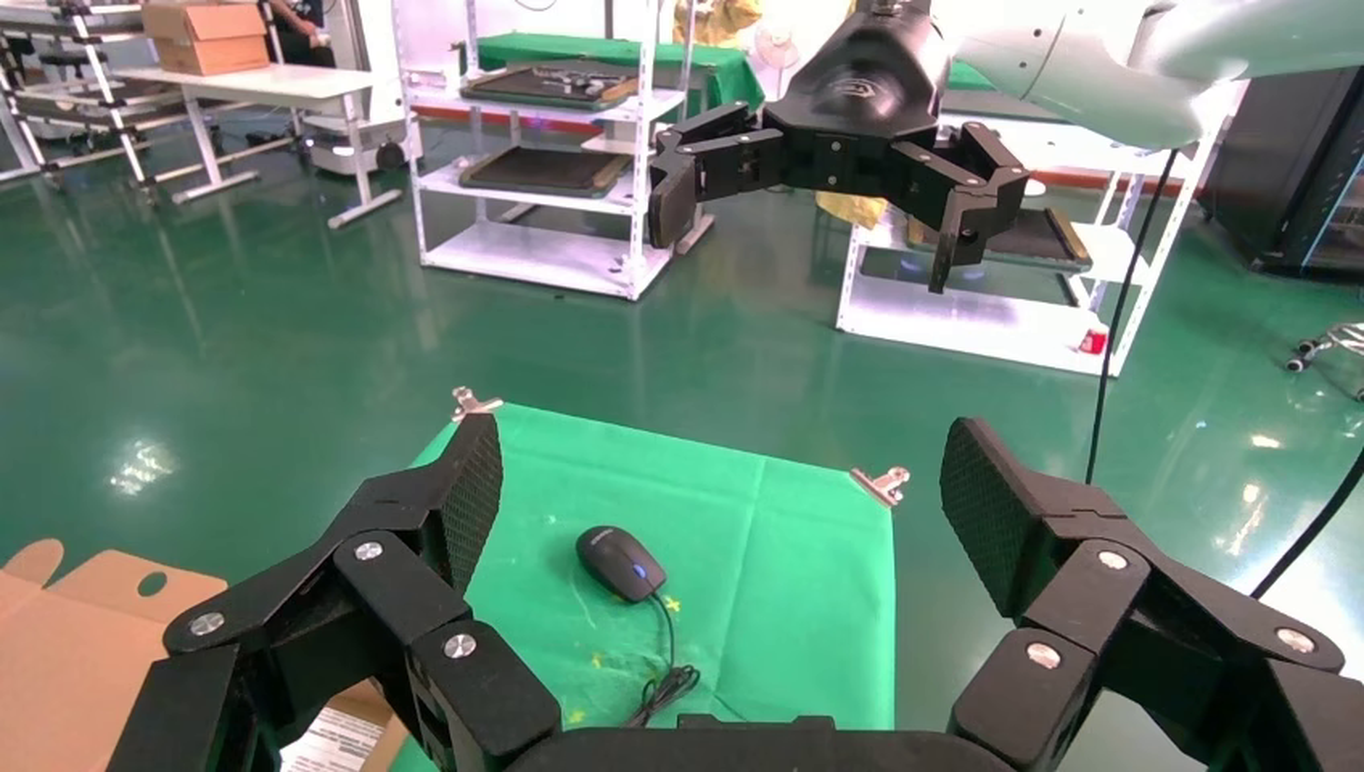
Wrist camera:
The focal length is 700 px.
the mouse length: 9.1 centimetres
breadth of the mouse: 5.5 centimetres
